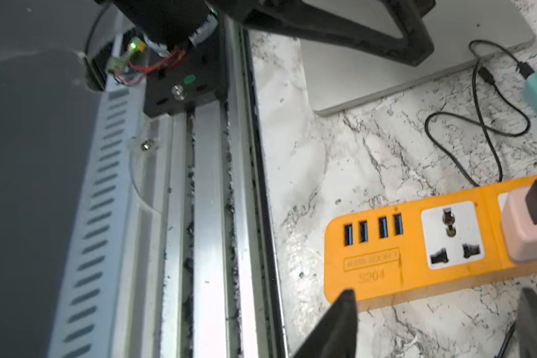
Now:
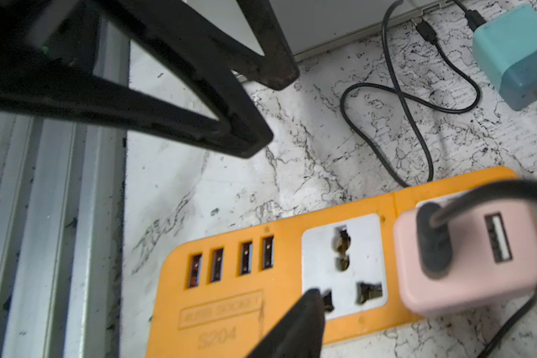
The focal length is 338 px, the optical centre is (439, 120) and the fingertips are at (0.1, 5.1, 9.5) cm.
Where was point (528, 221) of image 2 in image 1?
out of view
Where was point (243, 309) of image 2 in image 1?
[386, 259]
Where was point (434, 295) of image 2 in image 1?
out of view
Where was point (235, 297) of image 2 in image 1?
[380, 252]
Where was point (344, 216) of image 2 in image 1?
[448, 202]
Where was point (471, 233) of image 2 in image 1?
out of view
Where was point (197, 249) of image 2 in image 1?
[348, 220]
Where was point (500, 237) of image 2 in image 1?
out of view
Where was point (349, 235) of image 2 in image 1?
[453, 215]
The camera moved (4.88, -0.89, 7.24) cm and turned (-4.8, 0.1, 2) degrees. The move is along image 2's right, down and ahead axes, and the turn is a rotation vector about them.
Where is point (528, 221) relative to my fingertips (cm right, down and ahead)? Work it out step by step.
Same point in image 1: out of view, so can't triangulate
Estimated depth ≈ 9.7 cm
Right of the camera ≈ 2.6 cm
Down from the camera ≈ 2.7 cm
From the fingertips = (right, down, depth) - fingertips = (2.6, 2.7, 9.7) - (0.1, 5.1, 9.5) = (2.5, -2.4, 0.2) cm
Is that point where the fingertips would close? no
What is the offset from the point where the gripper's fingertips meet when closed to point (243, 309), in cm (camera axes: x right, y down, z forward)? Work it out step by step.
Same point in image 1: (386, 259)
Lens distortion: small
Corrected for the turn = (386, 259) rotated by (4.8, -0.1, -2) degrees = (391, 229)
Disparity in x = 391 - 243 = 148 px
Pixels from centre = 391 - 439 = -48 px
Depth = (focal length * move right - pixels from centre * move ahead) / disparity = (338 * 4.88 - (-48) * 7.24) / 148 = (1649.44 - (-347.52)) / 148 = 1996.96 / 148 = 13.5 cm
Right of the camera ≈ -7.9 cm
Down from the camera ≈ 7.1 cm
From the fingertips = (right, down, depth) - fingertips = (-7.9, 7.1, 13.5) - (0.1, 5.1, 9.5) = (-8.0, 2.0, 4.0) cm
Is that point where the fingertips would close? no
